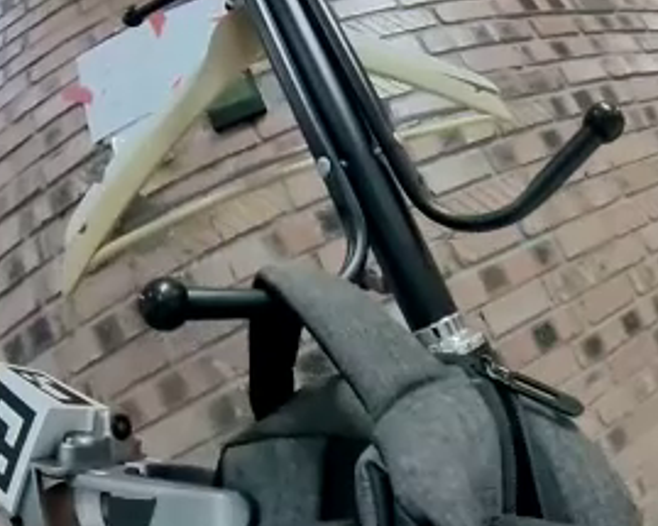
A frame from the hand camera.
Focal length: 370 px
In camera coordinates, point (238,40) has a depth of three hundred nine millimetres.
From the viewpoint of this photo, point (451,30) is six hundred thirty-two millimetres away.
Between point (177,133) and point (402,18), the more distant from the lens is point (402,18).
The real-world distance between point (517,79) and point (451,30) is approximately one hundred fifty-two millimetres.
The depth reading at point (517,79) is six hundred eight millimetres.
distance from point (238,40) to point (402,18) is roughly four hundred sixty-seven millimetres
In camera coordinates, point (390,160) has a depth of two hundred eighteen millimetres.
